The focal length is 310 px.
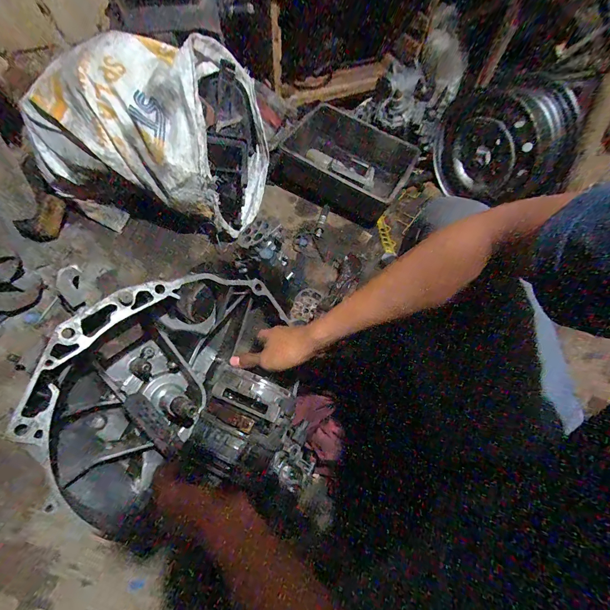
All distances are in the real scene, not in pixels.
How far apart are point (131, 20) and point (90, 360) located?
109.0 cm

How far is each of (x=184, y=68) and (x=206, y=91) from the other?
0.407ft

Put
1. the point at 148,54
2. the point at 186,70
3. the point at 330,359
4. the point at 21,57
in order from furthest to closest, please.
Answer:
the point at 21,57 > the point at 148,54 > the point at 186,70 > the point at 330,359

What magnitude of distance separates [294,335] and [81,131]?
30.11 inches

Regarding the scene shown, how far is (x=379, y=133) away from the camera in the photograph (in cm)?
100.4

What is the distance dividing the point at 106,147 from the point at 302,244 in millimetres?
550

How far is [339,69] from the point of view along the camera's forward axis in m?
1.009

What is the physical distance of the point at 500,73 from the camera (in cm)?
48.8

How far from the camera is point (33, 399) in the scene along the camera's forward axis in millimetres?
339

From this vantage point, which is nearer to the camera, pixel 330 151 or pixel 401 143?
pixel 401 143

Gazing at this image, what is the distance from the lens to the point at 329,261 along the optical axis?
0.962m

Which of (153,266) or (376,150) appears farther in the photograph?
(376,150)

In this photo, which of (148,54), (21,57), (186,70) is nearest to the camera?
(186,70)

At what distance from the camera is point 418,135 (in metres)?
0.999

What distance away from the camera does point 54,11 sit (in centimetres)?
89.7

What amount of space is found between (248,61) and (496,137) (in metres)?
0.771

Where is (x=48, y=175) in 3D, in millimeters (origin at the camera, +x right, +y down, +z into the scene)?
(-727, -365, 887)

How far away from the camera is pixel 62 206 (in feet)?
3.003

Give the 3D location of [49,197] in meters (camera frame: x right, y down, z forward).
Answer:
(-0.728, -0.306, 0.894)

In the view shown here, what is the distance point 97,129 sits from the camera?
0.750m

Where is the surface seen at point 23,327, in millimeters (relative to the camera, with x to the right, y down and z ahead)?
(-745, 60, 831)

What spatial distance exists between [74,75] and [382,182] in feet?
2.808
